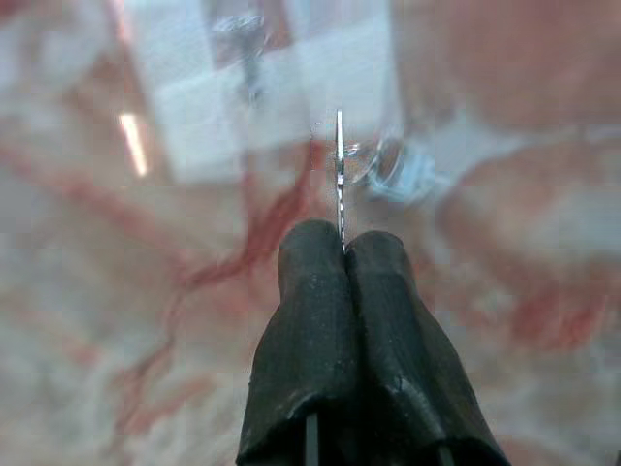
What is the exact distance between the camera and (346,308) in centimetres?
6.7

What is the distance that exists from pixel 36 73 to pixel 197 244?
95mm

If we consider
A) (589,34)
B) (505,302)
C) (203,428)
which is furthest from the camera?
(203,428)

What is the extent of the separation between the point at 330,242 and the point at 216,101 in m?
0.09

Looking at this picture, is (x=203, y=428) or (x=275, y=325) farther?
(x=203, y=428)

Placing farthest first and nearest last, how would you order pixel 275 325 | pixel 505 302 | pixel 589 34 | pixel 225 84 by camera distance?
pixel 505 302, pixel 225 84, pixel 589 34, pixel 275 325

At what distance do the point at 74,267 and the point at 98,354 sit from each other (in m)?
0.07

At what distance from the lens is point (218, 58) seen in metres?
0.14

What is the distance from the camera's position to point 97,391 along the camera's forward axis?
26.4 cm

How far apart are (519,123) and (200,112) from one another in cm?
11.8

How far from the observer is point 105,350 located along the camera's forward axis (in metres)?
0.24

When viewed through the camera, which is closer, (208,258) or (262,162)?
(262,162)

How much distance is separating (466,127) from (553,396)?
14.4 cm

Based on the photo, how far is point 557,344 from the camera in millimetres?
177

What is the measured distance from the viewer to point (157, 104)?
15.7 centimetres

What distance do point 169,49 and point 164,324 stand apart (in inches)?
5.61

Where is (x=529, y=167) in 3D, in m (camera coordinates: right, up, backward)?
(0.080, 0.025, -0.142)

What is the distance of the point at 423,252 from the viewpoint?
167mm

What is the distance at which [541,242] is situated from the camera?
155 millimetres

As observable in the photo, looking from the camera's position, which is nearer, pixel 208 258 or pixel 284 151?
pixel 284 151

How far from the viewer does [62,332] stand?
0.789ft

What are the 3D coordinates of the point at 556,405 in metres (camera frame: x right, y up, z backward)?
(0.123, -0.084, -0.195)

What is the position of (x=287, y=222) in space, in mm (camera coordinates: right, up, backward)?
(-10, 6, -172)
